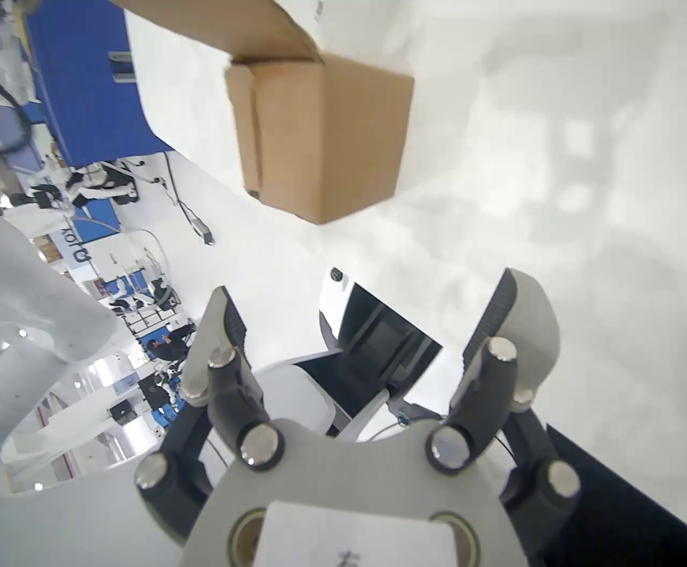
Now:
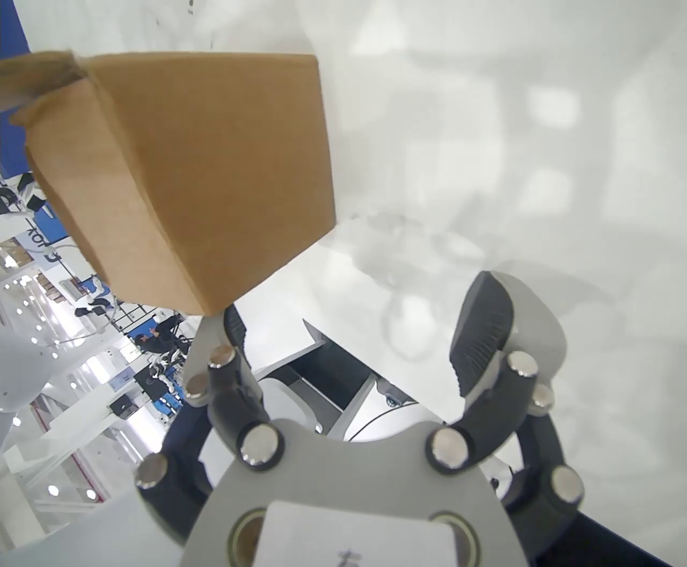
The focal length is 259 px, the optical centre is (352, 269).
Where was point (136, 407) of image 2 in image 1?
[135, 414]
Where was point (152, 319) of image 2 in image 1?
[166, 327]
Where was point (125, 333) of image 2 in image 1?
[138, 337]
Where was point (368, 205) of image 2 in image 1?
[431, 156]
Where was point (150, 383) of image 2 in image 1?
[153, 390]
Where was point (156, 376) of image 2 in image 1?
[160, 384]
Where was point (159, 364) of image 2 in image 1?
[165, 373]
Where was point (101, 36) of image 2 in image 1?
hidden
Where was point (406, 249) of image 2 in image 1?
[458, 190]
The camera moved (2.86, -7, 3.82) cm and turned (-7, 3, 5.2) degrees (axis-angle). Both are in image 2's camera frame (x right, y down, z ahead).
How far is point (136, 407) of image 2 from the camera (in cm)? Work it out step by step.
Match in image 1: (135, 414)
Lens distortion: too large to triangulate
Depth ≈ 490.7 cm
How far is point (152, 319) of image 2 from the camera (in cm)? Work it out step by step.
Match in image 1: (166, 327)
Lens distortion: too large to triangulate
Depth ≈ 437.3 cm
